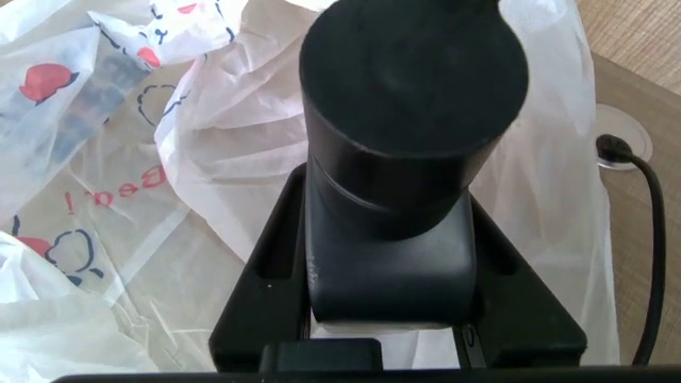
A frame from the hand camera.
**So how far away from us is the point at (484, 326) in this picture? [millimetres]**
73 millimetres.

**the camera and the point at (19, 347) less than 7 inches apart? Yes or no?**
Yes

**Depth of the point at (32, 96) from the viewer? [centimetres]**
The camera is 17.8 centimetres from the point at (32, 96).

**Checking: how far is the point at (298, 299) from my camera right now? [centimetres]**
The point at (298, 299) sits about 7.6 centimetres away.

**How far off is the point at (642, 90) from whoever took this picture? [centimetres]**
Approximately 27.4 centimetres.

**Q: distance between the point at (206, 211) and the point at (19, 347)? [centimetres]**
I'd say 10.4 centimetres.

